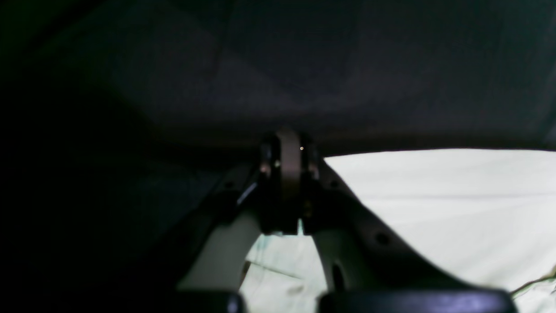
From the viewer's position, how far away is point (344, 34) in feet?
0.705

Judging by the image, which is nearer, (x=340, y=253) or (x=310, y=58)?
(x=340, y=253)

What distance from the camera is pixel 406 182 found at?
227 mm

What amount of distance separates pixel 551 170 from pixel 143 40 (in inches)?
16.10

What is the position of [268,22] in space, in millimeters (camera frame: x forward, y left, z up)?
(208, 8, 114)

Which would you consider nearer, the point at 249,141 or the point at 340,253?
the point at 340,253

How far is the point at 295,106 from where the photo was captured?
214 mm

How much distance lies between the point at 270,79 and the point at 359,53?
8.4 centimetres

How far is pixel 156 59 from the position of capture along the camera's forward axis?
7.93 inches

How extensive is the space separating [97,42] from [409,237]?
320 mm

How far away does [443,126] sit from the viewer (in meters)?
0.227

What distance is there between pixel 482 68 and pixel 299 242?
24.2 centimetres

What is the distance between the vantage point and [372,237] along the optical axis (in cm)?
6.2

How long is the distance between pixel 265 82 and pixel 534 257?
1.081ft

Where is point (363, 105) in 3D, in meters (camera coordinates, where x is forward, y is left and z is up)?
(0.219, -0.078, 0.047)

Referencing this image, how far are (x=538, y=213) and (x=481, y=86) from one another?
0.482 feet

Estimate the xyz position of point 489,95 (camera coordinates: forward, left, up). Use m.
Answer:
(0.230, -0.207, 0.060)

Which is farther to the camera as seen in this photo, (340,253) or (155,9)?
(155,9)

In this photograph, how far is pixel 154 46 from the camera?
20.1cm

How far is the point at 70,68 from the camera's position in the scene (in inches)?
7.71

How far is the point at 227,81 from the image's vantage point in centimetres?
20.7
